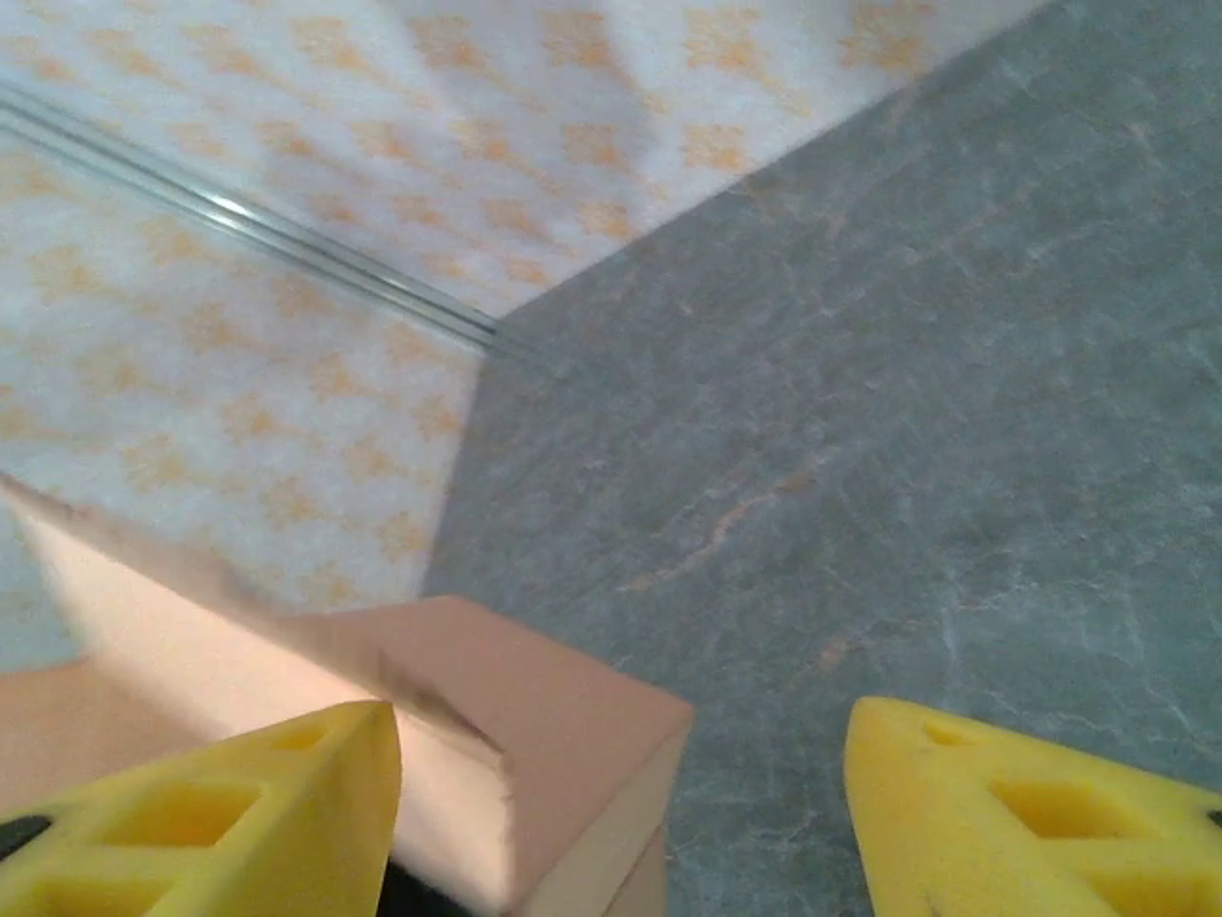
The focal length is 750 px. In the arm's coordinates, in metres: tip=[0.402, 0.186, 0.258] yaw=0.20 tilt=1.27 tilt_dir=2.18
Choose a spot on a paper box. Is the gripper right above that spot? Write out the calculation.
Paper box: at (556, 734)
Where the gripper would land: right of the image
Offset right in the image ≈ -0.100 m
Offset up in the image ≈ 0.029 m
Image right, in the arm's axes = (cos(yaw), sin(yaw)) = (cos(0.20), sin(0.20)) = (0.980, 0.199)
Image up, in the arm's axes = (-sin(yaw), cos(yaw)) = (-0.199, 0.980)
Move = offset right × image right + offset up × image up = -0.100 × (0.980, 0.199) + 0.029 × (-0.199, 0.980) = (-0.104, 0.009) m
Target = tip + move = (0.402, 0.186) + (-0.104, 0.009) = (0.298, 0.195) m
Length of the move = √((-0.104)² + 0.009²) = 0.104 m
Lined up (within 0.02 m)? 0.104 ≥ 0.02, so no
